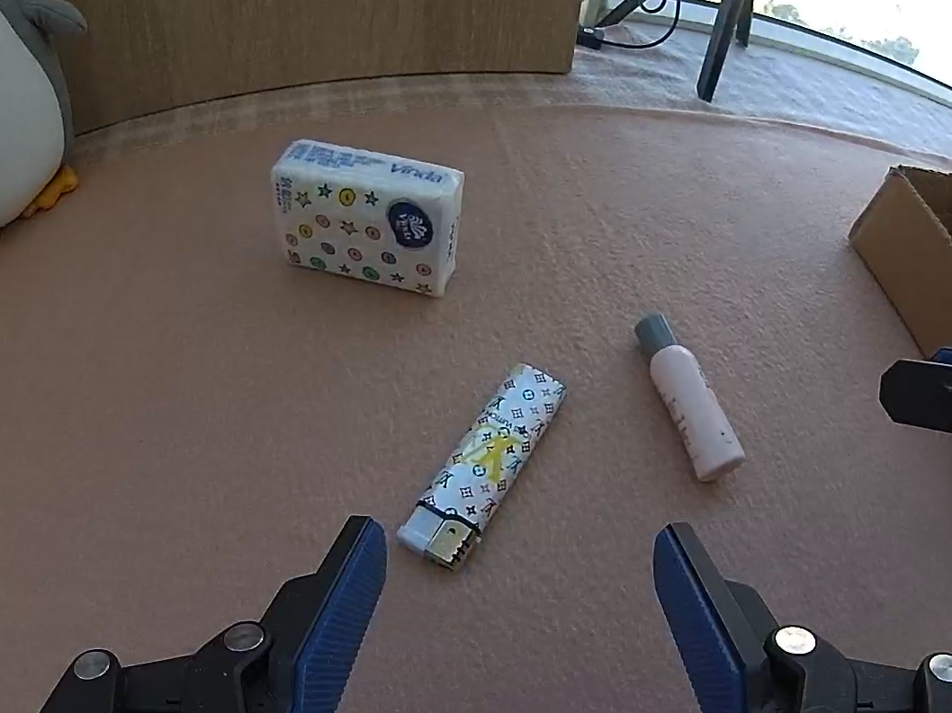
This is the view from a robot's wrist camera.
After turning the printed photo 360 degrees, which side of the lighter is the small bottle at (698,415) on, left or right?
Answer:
right
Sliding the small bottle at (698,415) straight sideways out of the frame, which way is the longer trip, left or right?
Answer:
left
